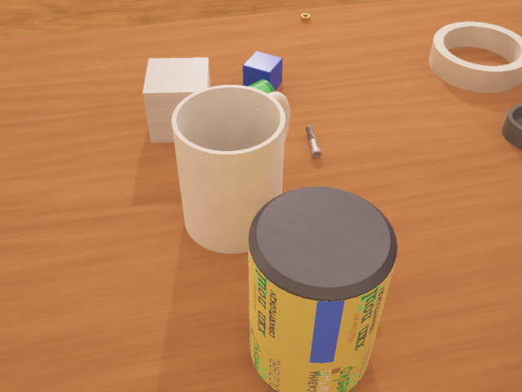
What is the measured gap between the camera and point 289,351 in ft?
0.991

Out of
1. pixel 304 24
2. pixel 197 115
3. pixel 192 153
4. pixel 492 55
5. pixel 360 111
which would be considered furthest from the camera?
pixel 304 24

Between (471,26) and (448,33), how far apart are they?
0.093 feet

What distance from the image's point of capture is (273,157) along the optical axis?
373mm

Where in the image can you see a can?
(316,287)

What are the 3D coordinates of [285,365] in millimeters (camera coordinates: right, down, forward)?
(13, 91, 313)

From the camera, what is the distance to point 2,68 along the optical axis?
589 millimetres

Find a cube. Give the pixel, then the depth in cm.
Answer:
(263,69), 53.8 cm

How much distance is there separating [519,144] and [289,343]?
1.034ft

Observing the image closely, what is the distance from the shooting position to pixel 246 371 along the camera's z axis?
35.4 centimetres

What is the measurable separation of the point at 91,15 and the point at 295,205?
816 millimetres

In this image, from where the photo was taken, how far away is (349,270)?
270 millimetres

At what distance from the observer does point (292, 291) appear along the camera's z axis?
26.6cm

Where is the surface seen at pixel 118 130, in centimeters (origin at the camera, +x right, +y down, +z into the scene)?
(-12.7, -5.9, 51.9)

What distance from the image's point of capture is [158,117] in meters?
0.487

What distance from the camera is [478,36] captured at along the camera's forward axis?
2.010 ft

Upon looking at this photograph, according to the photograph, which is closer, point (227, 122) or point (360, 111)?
point (227, 122)

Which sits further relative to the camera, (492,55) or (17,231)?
(492,55)
